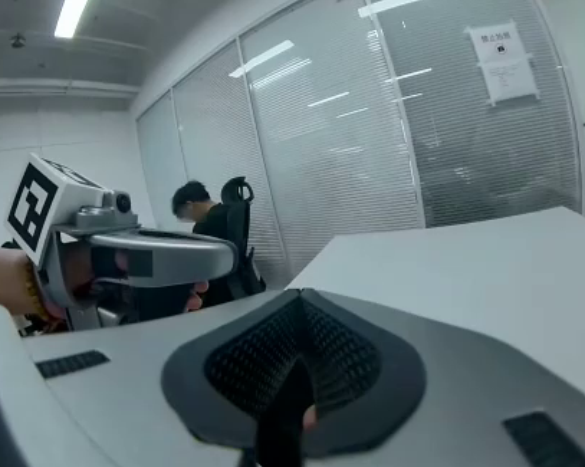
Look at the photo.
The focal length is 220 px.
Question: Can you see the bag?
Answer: no

